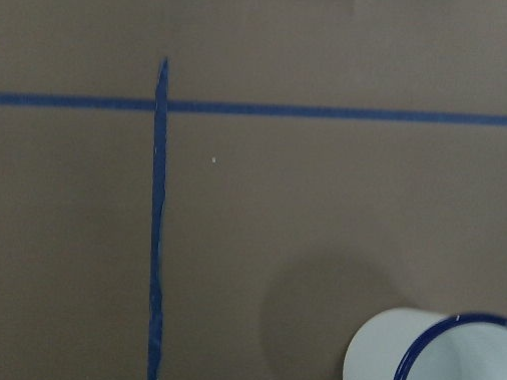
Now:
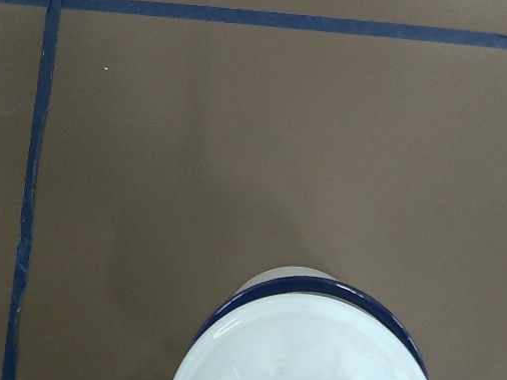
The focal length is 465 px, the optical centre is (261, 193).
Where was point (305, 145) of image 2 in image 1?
[381, 211]
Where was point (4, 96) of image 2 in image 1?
[125, 191]
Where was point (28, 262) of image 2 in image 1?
[161, 336]
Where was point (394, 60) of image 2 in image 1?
[437, 140]
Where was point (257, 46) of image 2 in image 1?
[334, 135]
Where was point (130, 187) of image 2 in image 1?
[244, 260]
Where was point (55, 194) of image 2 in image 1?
[179, 272]
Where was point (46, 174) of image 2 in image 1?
[170, 256]
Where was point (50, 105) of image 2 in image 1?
[167, 196]
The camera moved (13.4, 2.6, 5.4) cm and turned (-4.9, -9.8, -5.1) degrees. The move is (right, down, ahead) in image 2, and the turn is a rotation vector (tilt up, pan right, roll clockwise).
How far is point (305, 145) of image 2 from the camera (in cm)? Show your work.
In image 1: (381, 211)
Lens distortion: small
Without the rotation = (381, 211) rotated by (4.9, 9.8, 5.1) degrees = (470, 186)
Shift in x = 470 - 305 = 165 px
Pixels from centre = 470 - 261 = 209 px
Depth = (focal length * move right - pixels from centre * move ahead) / shift = (465 * 13.4 - 209 * 5.4) / 165 = (6231 - 1128.6) / 165 = 5102.4 / 165 = 30.9 cm
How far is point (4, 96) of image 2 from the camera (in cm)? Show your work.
In image 1: (125, 191)
Lens distortion: small
Without the rotation = (125, 191) rotated by (4.9, 9.8, 5.1) degrees = (210, 144)
Shift in x = 210 - 4 = 206 px
Pixels from centre = 210 - 261 = -51 px
Depth = (focal length * move right - pixels from centre * move ahead) / shift = (465 * 13.4 - (-51) * 5.4) / 206 = (6231 - (-275.4)) / 206 = 6506.4 / 206 = 31.6 cm
